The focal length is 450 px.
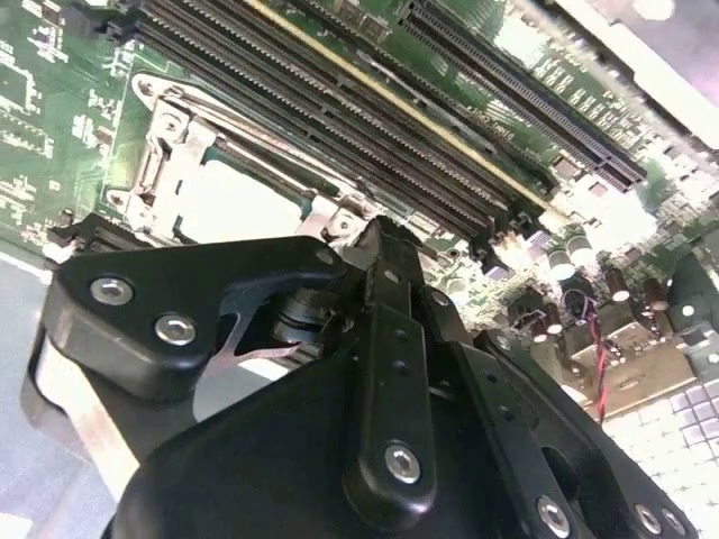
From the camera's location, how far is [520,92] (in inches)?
4.89

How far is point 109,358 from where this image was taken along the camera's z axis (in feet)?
0.215

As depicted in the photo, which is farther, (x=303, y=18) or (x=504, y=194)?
(x=504, y=194)

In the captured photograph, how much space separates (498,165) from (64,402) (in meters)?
0.132

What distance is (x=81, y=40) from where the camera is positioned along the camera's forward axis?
5.56 inches

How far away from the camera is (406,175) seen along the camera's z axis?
0.156 metres

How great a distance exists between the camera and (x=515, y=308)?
19.1 centimetres

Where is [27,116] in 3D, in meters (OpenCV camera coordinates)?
(-0.122, -0.056, 0.163)

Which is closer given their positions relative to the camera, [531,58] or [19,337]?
[531,58]

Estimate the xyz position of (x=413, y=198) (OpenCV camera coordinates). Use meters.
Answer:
(0.020, -0.025, 0.161)

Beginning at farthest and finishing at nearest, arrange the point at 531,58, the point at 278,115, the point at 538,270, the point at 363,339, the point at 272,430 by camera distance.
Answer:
the point at 538,270 → the point at 278,115 → the point at 531,58 → the point at 363,339 → the point at 272,430

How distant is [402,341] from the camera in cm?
9.0

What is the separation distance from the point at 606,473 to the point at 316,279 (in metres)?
0.070

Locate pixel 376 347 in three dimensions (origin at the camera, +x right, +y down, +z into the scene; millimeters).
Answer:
(4, 15, 83)

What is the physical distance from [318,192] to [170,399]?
0.107 metres

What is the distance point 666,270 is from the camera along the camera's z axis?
0.170 m

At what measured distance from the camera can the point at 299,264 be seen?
0.102 m

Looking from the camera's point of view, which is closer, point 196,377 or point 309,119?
point 196,377

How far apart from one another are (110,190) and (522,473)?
179mm

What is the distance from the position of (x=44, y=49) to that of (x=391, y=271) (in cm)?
13.6

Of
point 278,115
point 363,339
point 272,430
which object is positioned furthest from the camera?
point 278,115

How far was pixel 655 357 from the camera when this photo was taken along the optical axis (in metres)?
0.172
